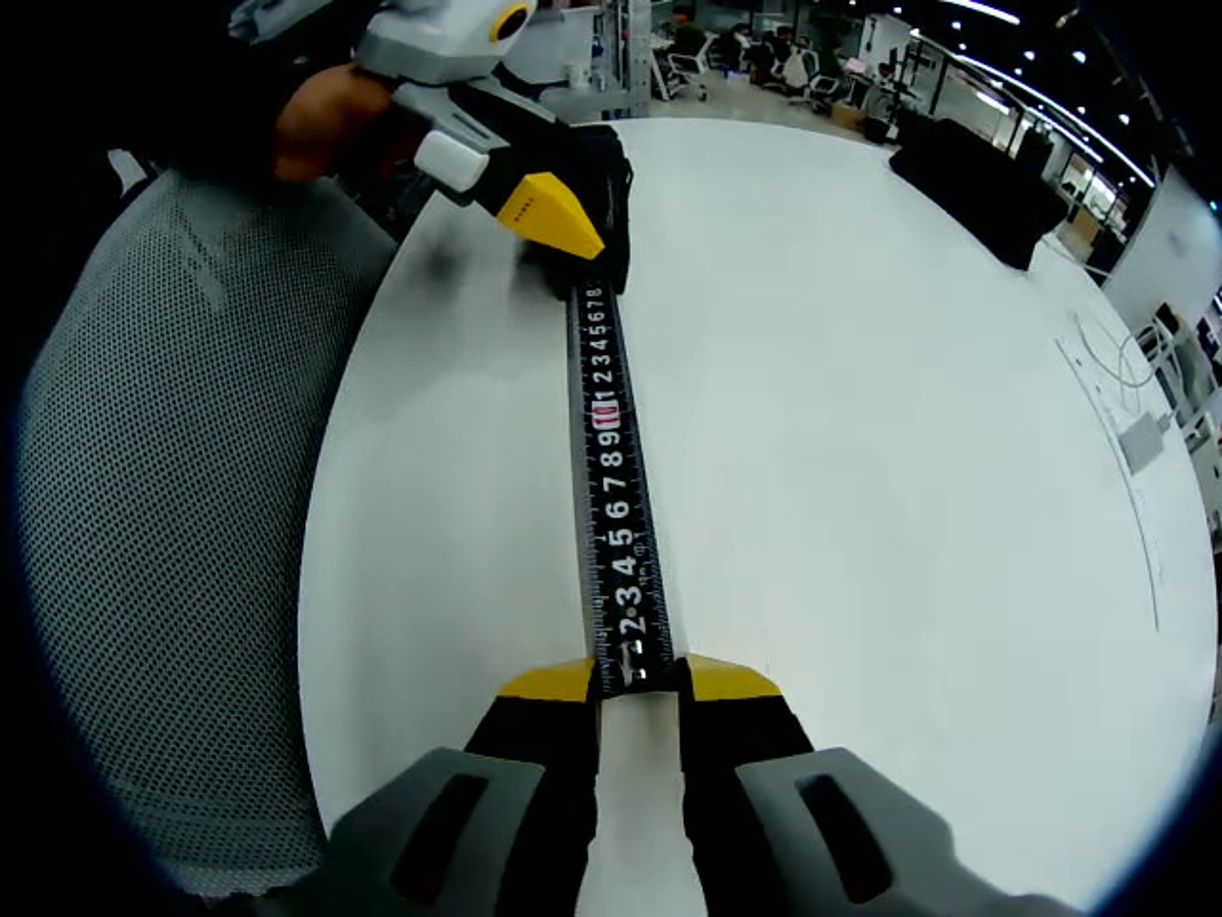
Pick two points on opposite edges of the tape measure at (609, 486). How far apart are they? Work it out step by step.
Real span ≈ 2.4 cm
Endpoints: (578, 492), (646, 481)
Span in pixels = √((646 − 578)² + (492 − 481)²) = 69 px
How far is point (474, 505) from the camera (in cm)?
15.3
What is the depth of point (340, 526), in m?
0.15
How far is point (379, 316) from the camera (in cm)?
21.6
